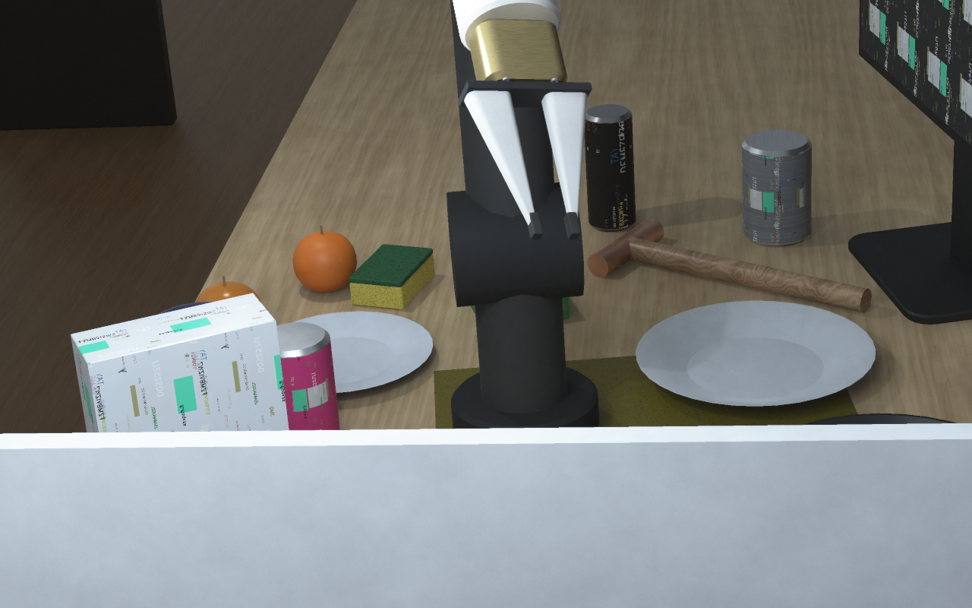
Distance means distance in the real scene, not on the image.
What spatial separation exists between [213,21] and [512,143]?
4.590 metres

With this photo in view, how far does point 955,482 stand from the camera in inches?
48.53

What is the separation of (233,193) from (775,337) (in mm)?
2717

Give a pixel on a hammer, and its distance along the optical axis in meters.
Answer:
[722,269], 2.104 meters

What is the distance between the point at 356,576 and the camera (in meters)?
1.304

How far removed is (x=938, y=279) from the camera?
206.8 cm

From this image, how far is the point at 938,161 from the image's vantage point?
2389 mm

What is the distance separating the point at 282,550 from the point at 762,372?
0.735 m

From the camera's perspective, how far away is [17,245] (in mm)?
4349

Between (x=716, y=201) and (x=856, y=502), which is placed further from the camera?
(x=716, y=201)

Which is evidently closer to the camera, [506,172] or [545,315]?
[506,172]

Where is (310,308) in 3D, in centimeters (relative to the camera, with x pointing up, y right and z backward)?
(-0.5, -18.3, -212.6)

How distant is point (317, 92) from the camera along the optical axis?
2770 mm

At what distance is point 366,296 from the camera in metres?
2.115

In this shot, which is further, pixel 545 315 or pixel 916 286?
pixel 916 286

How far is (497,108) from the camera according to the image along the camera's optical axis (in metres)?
1.329

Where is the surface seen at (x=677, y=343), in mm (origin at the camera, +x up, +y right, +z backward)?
(-38, 186, -1970)

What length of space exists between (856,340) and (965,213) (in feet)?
0.741
